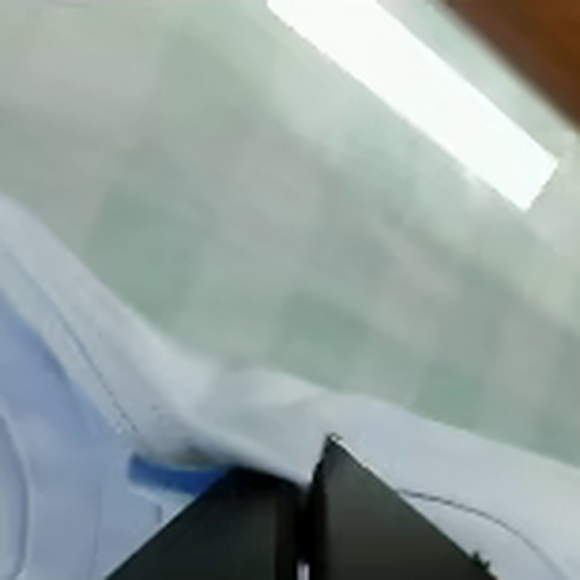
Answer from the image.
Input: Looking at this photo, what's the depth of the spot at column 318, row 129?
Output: approx. 33 centimetres
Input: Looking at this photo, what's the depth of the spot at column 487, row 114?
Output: approx. 38 centimetres
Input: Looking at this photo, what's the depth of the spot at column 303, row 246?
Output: approx. 33 centimetres
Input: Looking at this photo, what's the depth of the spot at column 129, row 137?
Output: approx. 29 centimetres
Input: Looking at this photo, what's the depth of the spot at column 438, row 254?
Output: approx. 37 centimetres
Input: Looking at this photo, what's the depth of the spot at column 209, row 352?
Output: approx. 31 centimetres
